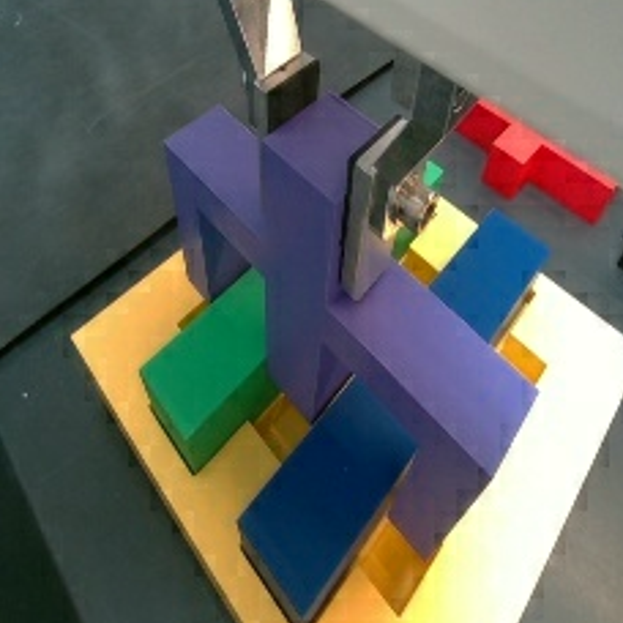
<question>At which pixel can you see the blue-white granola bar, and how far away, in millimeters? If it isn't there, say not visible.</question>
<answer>not visible</answer>
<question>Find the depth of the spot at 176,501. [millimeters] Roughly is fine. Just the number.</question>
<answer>194</answer>
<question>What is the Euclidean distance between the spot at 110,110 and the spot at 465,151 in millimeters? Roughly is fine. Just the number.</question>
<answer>321</answer>
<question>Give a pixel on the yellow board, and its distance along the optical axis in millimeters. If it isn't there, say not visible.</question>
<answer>118,334, 237 mm</answer>
